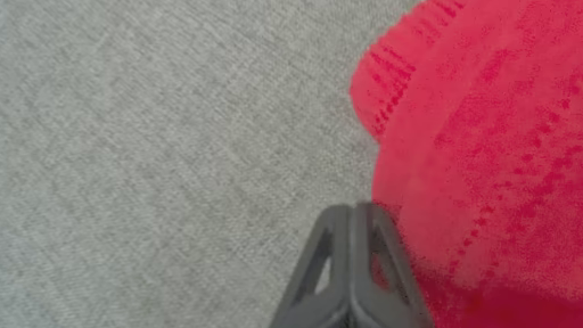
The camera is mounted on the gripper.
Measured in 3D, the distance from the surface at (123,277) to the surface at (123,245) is 0.8 cm.
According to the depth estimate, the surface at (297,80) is 14.3 cm from the camera.
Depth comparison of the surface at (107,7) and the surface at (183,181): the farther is the surface at (107,7).
